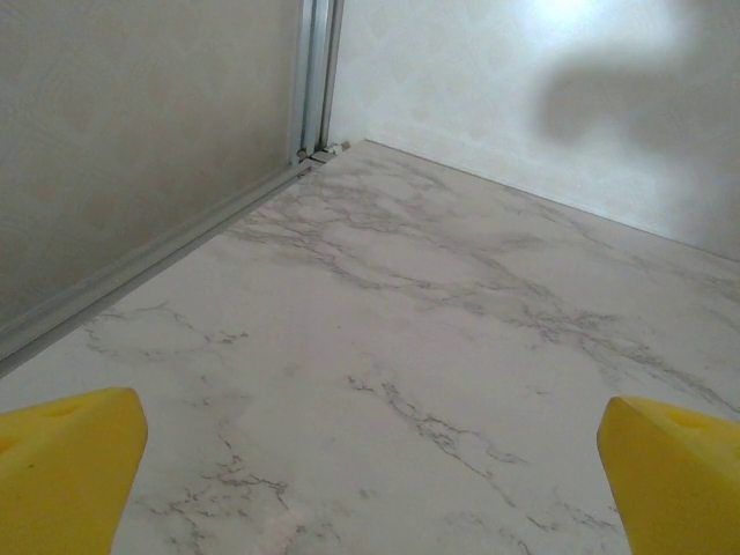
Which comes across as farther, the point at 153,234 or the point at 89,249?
the point at 153,234

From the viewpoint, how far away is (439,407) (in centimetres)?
23.9

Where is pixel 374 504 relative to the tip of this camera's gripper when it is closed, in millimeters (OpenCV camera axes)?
(1, 68, 97)

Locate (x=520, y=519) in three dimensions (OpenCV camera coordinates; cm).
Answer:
(6.7, 10.7, 19.7)

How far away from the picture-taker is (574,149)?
444 mm

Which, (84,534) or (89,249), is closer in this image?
(84,534)

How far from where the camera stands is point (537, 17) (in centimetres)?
40.2

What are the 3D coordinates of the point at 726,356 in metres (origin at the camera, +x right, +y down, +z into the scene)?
(0.250, 0.057, 0.312)

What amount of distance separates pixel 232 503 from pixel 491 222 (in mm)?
317

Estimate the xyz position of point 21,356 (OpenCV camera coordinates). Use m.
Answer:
(-0.178, 0.042, 0.230)

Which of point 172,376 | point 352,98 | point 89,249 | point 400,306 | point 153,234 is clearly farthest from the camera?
point 352,98

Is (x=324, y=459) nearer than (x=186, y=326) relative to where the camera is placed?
Yes

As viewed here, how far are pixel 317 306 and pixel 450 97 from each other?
0.299m

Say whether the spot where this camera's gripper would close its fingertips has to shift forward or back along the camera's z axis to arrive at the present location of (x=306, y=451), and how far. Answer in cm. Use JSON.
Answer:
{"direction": "forward", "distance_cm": 11.2}

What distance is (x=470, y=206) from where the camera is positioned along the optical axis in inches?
16.97

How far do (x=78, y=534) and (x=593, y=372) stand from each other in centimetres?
27.6

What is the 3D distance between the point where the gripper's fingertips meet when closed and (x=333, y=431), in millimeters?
132

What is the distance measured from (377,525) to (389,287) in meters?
0.159

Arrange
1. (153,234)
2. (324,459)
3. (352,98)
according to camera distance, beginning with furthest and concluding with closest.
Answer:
(352,98), (153,234), (324,459)

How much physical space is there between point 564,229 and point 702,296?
123mm

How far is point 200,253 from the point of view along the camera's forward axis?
31.0 cm

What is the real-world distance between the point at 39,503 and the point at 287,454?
0.477 ft

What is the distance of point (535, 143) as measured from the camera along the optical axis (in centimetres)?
45.6

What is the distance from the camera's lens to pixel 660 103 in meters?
0.396

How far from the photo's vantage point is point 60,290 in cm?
30.1

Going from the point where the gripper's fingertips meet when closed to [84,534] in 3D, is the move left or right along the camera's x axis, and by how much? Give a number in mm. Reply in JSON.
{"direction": "left", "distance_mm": 50}

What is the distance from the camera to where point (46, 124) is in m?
0.265
